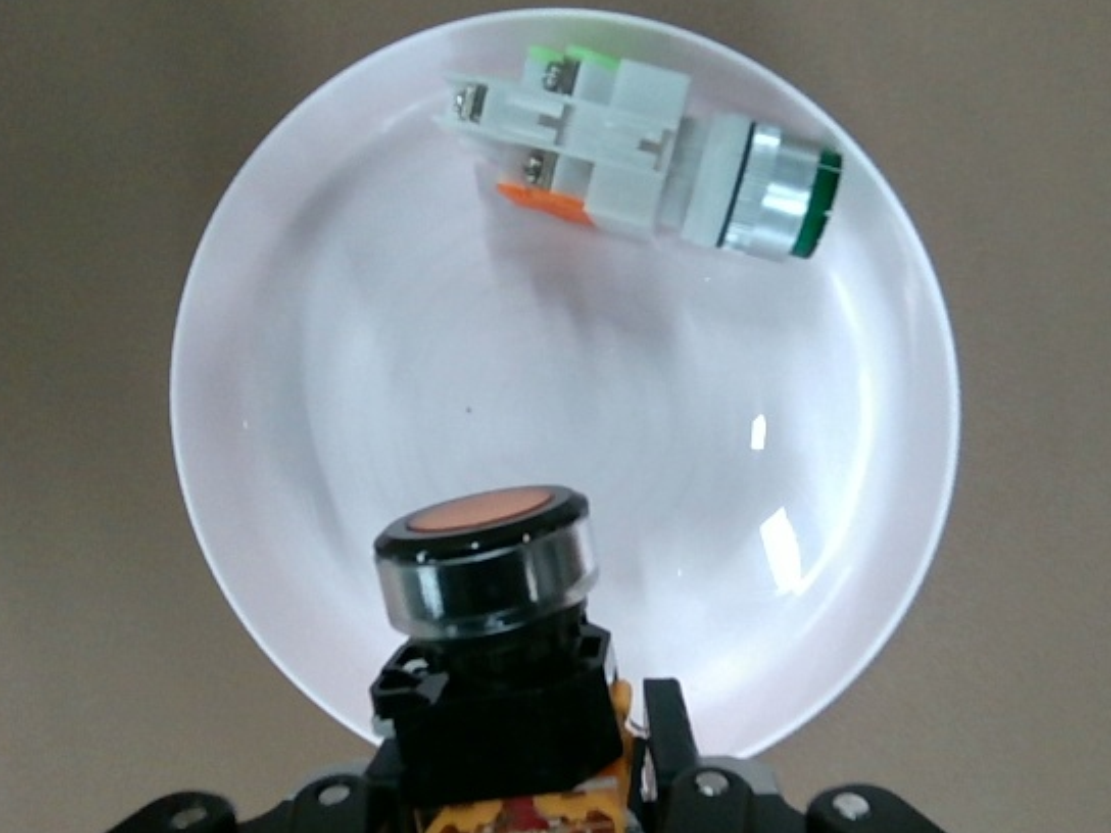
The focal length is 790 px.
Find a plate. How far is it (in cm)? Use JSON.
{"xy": [403, 341], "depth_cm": 20.1}
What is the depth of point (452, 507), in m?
0.138
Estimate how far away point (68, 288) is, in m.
0.208
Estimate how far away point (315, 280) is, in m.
0.198
